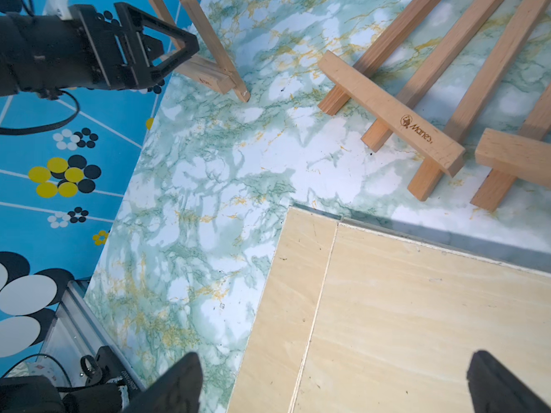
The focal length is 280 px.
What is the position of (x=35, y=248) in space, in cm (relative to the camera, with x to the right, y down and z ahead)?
(-44.6, 7.6, 63.3)

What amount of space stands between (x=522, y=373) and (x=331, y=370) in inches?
6.05

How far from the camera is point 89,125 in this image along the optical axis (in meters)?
0.629

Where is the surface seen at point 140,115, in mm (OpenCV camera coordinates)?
(-284, -185, 680)

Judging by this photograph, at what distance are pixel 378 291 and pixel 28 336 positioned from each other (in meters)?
0.736

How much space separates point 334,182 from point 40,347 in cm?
72.1

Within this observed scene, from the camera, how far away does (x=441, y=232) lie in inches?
9.21

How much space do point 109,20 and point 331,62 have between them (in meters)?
0.217

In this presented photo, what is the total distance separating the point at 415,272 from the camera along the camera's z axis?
0.737ft

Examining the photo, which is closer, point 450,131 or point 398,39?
point 450,131

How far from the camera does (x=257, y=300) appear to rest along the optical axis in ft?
1.134

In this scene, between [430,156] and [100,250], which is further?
[100,250]

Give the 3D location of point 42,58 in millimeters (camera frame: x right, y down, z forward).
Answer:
(-203, -123, 296)

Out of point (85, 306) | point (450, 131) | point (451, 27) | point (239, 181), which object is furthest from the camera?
point (85, 306)

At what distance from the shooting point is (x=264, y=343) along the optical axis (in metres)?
0.316

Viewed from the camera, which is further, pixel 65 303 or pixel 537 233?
pixel 65 303

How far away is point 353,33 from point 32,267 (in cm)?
70.4

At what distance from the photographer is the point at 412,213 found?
25.3cm

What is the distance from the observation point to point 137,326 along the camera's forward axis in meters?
0.478

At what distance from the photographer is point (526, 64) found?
0.219 metres

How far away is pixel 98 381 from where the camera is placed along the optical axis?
495 millimetres

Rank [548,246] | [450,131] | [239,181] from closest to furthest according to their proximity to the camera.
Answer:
[548,246], [450,131], [239,181]

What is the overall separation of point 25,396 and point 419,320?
0.459m
